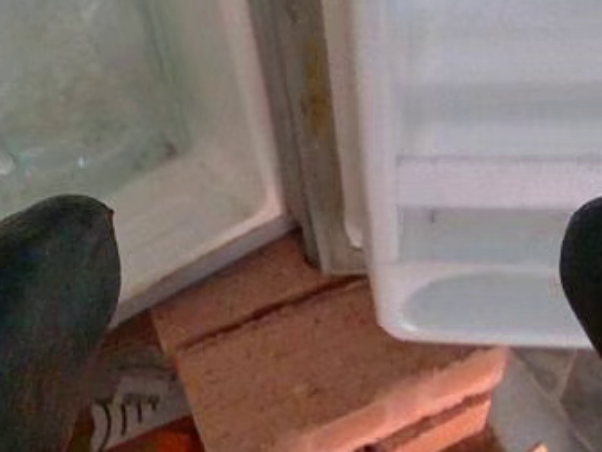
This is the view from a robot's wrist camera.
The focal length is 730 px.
Input: does the camera sit more than 20 cm from the spot at 488,52
Output: yep
Input: For my depth test, please say which of the spot at 400,311 and the spot at 158,327 is the farther object. Reply in plain English.
Output: The spot at 158,327 is the farther one.
Input: Please determine whether the spot at 473,47 is closer to the camera than the spot at 235,149.
Output: yep
Input: The spot at 457,422 — depth? Reply in plain English.
Output: Estimated at 50.1 cm.
Input: Range to the spot at 414,425? Reply in plain English.
Output: Looks like 48.9 cm.
Input: Estimate the real-world distance between the spot at 488,52 and the spot at 473,47. Reply in plain English.
Output: It comes to 0.7 cm.
